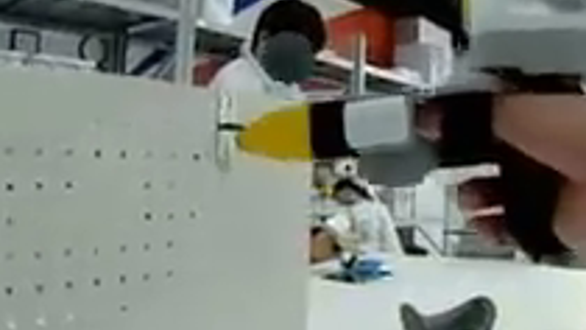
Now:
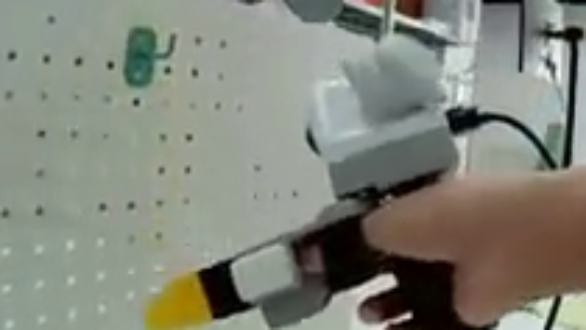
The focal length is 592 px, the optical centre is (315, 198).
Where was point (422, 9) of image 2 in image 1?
[393, 60]
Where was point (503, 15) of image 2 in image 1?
hidden
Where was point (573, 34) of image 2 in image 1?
hidden
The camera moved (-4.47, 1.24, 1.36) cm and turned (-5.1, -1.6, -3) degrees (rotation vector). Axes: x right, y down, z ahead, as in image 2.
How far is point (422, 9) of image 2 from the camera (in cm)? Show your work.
Match in image 1: (393, 60)
Lens distortion: too large to triangulate
Depth ≈ 497.9 cm
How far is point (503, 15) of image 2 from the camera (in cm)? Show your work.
Match in image 1: hidden, so can't triangulate
Depth ≈ 554.1 cm
